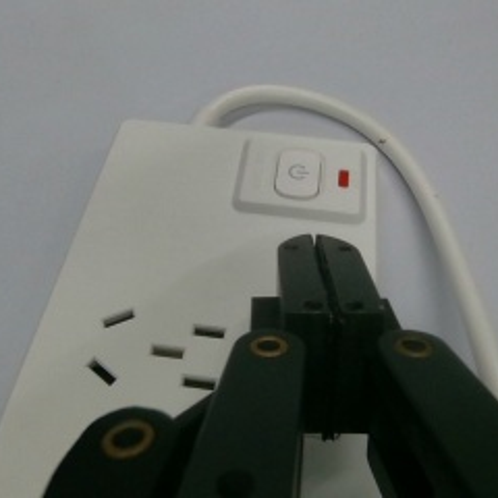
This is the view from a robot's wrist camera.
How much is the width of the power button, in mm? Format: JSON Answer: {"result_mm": 13}
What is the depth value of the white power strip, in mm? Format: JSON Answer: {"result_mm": 135}
